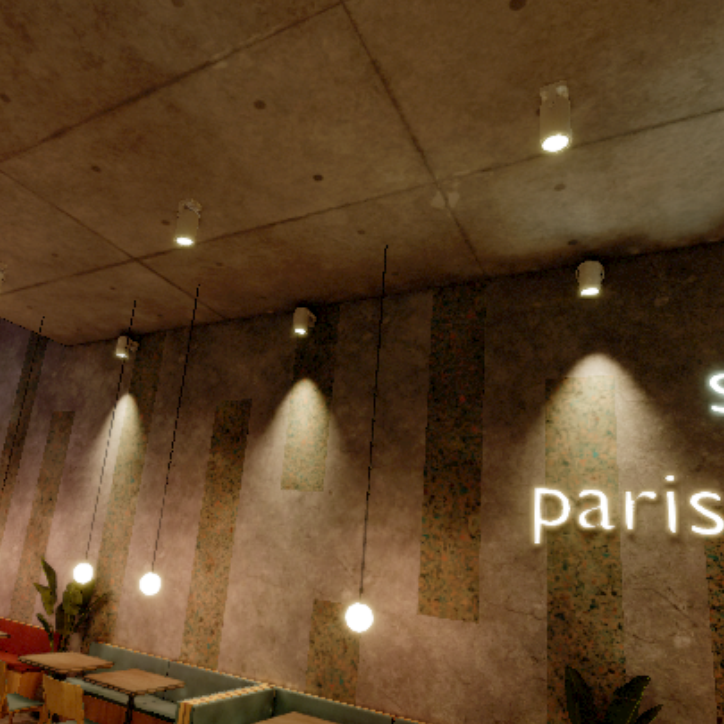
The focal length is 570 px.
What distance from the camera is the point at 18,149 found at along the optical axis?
4.05m

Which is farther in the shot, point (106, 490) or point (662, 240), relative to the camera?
point (106, 490)

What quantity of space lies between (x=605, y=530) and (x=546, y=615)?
0.78 meters

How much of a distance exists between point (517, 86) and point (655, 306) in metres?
2.28

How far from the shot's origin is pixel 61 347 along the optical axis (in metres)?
8.04

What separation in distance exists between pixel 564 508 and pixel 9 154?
16.3 ft

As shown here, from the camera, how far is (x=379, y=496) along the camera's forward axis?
522 cm

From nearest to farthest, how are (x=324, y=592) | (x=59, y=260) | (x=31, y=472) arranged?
(x=324, y=592)
(x=59, y=260)
(x=31, y=472)

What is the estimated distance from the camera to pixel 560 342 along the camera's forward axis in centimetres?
507

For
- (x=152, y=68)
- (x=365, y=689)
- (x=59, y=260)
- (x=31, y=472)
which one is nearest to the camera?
(x=152, y=68)

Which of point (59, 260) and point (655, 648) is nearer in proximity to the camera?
point (655, 648)

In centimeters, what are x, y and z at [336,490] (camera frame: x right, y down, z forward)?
(-26, 125, 541)

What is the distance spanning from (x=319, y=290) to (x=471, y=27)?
3098 mm

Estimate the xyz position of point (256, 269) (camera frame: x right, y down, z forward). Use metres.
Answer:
(-1.05, -0.88, 5.55)

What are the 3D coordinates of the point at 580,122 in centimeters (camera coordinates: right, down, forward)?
(126, -140, 373)

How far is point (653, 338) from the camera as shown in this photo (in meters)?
4.79

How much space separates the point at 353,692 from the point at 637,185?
4.45 metres

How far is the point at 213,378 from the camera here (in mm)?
6570

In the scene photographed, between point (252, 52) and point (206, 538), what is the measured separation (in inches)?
179

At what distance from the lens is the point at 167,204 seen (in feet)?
15.2

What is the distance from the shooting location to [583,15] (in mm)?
3080

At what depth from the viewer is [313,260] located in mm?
5351

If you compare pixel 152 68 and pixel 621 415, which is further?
pixel 621 415
